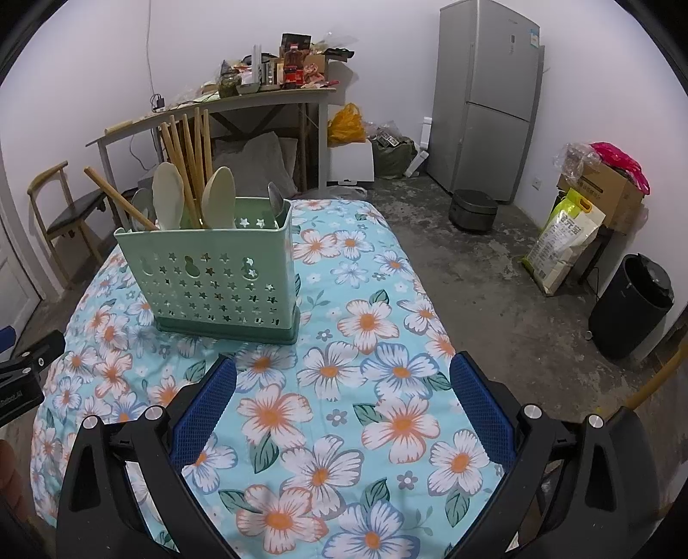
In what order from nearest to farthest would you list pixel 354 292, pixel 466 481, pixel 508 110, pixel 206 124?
pixel 466 481, pixel 206 124, pixel 354 292, pixel 508 110

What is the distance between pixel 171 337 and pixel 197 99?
5.273 ft

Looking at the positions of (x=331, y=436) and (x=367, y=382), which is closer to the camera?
(x=331, y=436)

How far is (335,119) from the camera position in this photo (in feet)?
5.496

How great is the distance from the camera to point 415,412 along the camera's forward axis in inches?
8.67

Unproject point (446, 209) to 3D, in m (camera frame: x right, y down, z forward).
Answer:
(0.718, -0.510, 1.647)

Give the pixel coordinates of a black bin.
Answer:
(631,305)

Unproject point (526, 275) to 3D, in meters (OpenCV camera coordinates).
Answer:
(0.995, -0.045, 1.165)

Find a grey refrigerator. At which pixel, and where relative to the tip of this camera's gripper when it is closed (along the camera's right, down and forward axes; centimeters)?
(488, 99), offset (98.9, -127.6, 111.4)

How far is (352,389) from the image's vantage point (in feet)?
0.784

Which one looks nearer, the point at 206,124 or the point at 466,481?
the point at 466,481

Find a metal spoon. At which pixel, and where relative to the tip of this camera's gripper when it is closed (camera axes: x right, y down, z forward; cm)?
(276, 199), offset (-5.4, -10.7, 7.9)

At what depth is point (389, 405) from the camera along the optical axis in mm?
226

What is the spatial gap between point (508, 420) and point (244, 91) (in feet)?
4.566

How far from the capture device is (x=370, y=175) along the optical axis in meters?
1.728

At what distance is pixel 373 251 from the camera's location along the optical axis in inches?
15.32

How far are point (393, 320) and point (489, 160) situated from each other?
1.898 m

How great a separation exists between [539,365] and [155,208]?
1194 millimetres

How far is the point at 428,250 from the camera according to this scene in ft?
4.209

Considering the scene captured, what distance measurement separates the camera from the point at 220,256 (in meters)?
0.206
